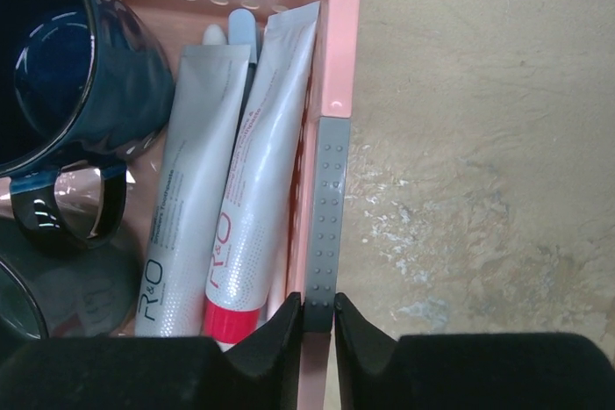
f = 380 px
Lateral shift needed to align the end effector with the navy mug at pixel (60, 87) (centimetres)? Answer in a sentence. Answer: My estimate is 13 centimeters left.
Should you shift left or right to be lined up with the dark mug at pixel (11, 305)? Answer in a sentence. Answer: The answer is left.
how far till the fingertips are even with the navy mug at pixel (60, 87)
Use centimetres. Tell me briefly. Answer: Roughly 10 centimeters.
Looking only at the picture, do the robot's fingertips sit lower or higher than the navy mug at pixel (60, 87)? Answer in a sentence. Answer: The robot's fingertips are lower in the picture.
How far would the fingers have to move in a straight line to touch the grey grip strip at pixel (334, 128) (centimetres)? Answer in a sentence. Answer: That's about 6 centimeters.
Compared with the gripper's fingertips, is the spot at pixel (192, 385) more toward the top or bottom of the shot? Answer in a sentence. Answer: The spot at pixel (192, 385) is closer to the bottom edge than the gripper's fingertips.
